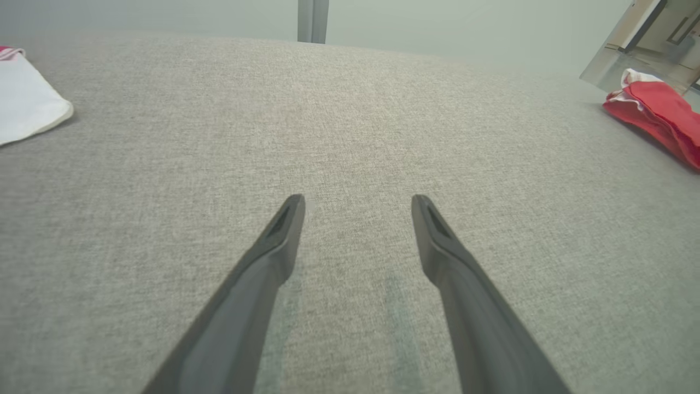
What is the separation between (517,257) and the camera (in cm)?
15.4

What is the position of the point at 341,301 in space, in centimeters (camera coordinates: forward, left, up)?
(12.2, 0.4, -5.1)

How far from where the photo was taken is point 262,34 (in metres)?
0.604

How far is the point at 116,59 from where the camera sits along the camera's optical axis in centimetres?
22.7

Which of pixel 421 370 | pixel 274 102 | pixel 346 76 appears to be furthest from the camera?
pixel 346 76

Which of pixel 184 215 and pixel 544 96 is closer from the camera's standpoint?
pixel 184 215

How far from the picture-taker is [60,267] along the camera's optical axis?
4.26 inches

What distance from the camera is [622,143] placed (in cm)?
29.0

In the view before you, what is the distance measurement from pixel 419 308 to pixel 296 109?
0.540ft

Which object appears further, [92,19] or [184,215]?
[92,19]

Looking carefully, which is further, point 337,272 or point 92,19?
point 92,19

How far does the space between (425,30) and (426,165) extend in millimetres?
676

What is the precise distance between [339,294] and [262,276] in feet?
0.201

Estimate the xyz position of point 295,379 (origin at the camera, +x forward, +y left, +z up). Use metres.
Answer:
(0.102, 0.021, -0.074)

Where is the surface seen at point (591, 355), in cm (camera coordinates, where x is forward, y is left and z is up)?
(13.0, -12.5, -8.6)

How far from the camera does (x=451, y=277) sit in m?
0.073

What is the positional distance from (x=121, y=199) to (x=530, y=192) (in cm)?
25.5

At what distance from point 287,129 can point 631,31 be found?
14.533 ft

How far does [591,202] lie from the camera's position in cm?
20.1

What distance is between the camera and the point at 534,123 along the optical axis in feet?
0.882

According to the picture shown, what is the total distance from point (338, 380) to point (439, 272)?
2.53 inches

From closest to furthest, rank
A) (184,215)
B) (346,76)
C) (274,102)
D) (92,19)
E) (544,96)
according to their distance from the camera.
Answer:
(184,215) < (274,102) < (346,76) < (544,96) < (92,19)

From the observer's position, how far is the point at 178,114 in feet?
0.602
